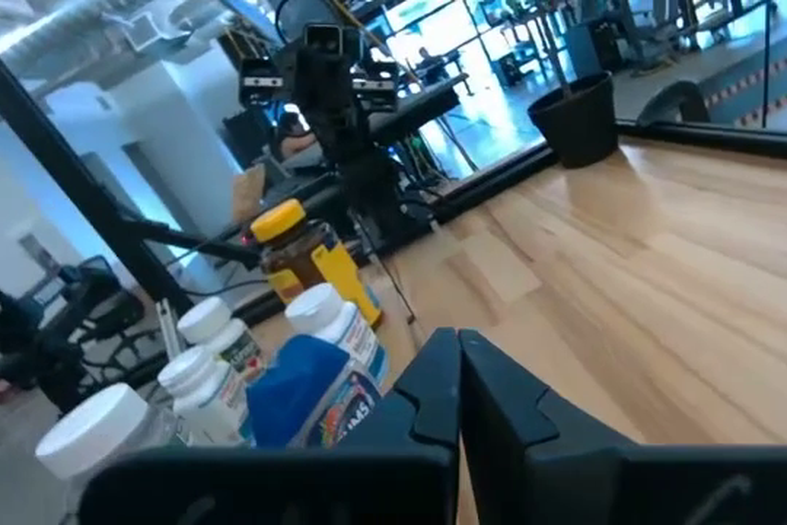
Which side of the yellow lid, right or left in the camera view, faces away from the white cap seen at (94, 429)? right
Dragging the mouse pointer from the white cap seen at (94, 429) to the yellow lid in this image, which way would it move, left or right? right
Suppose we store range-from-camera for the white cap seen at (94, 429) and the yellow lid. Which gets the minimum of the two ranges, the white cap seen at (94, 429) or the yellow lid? the white cap
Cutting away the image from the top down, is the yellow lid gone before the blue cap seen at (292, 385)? yes
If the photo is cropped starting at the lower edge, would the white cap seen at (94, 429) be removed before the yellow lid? yes
